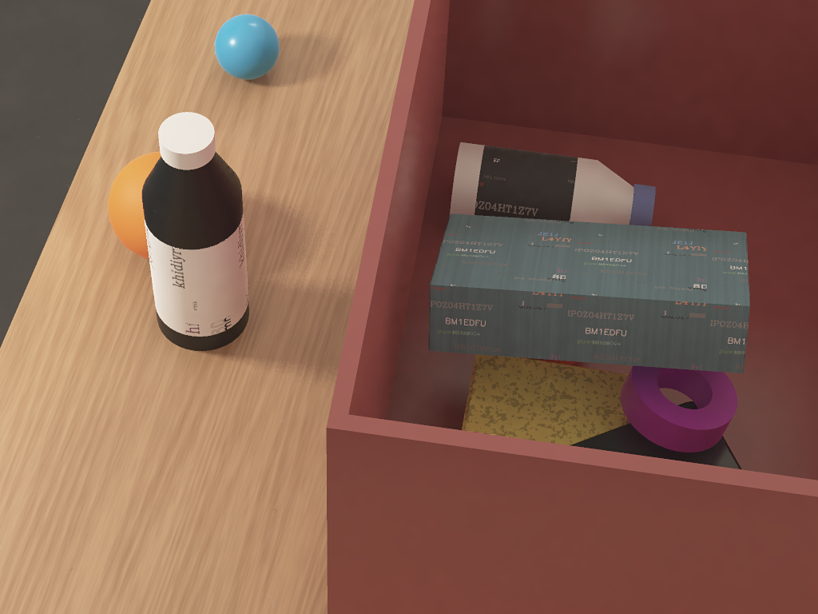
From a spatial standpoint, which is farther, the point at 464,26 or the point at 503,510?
the point at 464,26

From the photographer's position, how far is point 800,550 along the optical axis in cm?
86.5

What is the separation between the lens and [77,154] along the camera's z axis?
2052 millimetres

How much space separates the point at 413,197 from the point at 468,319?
0.106 m

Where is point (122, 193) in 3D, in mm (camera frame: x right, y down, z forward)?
(-171, -67, 1134)

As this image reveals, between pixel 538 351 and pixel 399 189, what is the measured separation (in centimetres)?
11.9

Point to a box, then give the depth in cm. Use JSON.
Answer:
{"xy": [591, 293], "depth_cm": 98.9}

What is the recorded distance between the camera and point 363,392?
0.910 metres

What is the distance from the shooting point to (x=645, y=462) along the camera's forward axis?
0.836 meters

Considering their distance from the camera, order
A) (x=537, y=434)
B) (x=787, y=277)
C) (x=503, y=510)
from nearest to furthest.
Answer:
(x=503, y=510) → (x=537, y=434) → (x=787, y=277)

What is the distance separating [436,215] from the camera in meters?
1.197

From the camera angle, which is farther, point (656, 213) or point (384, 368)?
point (656, 213)

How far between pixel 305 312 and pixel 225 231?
0.376 feet

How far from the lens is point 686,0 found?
3.726 ft

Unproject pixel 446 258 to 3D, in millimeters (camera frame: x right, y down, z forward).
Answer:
(20, -26, 1025)

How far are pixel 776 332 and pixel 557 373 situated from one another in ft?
0.509

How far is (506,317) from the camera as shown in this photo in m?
0.999

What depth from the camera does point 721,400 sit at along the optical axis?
103.6 cm
